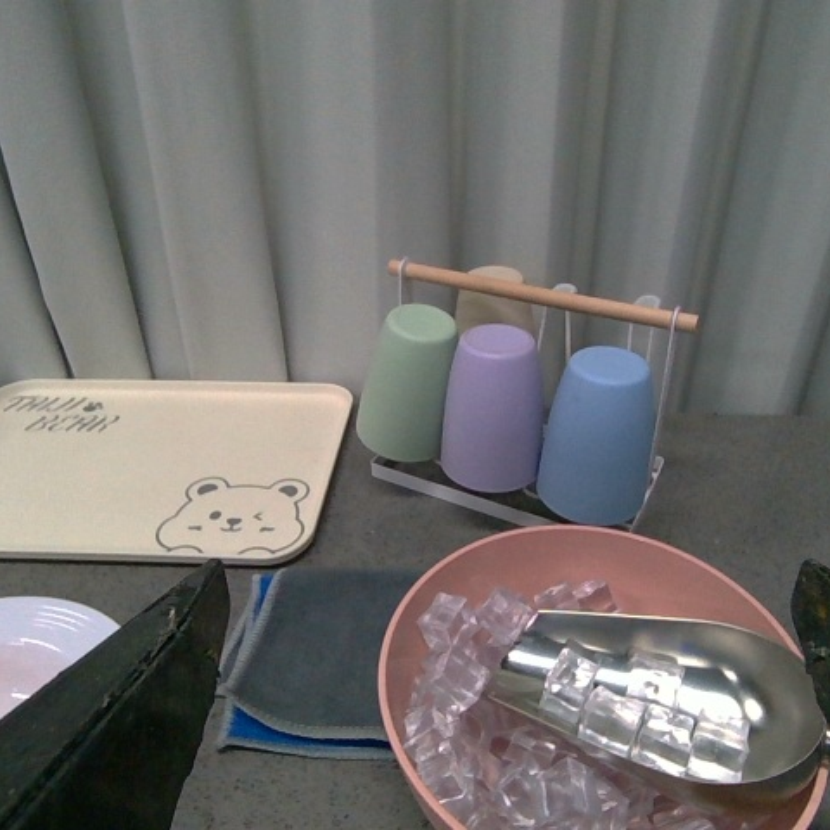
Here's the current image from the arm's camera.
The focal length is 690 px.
Q1. Operator question: is the green cup @ column 398, row 424 to the gripper's left in this view?
A1. yes

Q2. Teleop question: on the wrist feed, do I drive up or down to aim at the metal scoop @ column 737, row 670?
A2. It's down.

Q3. Vertically, in the tool's frame, how far is it from the tool tip's line to the cloth @ column 298, row 666?
A3. Should be 0.27m down.

Q4. Is the cloth @ column 298, row 666 sitting left or right of the fingertips?
A4. Left.

Q5. Looking at the gripper, is the metal scoop @ column 737, row 670 off to its left or its right?
A5. The metal scoop @ column 737, row 670? right.

